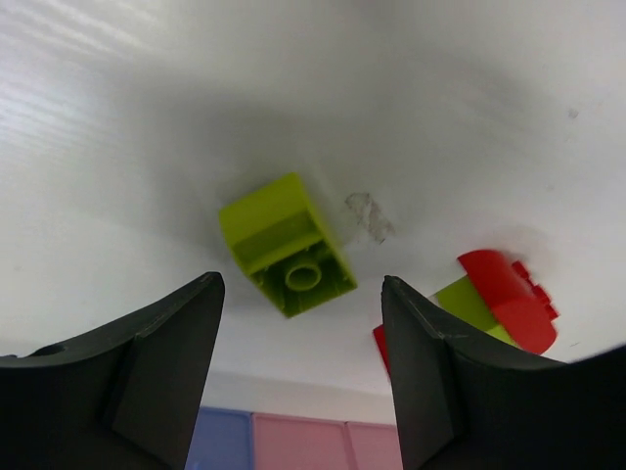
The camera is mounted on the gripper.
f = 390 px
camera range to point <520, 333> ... 17 cm
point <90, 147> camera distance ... 12 cm
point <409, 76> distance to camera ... 12 cm
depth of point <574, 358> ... 27 cm
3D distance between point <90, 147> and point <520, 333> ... 19 cm
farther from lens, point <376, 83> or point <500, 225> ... point <500, 225>
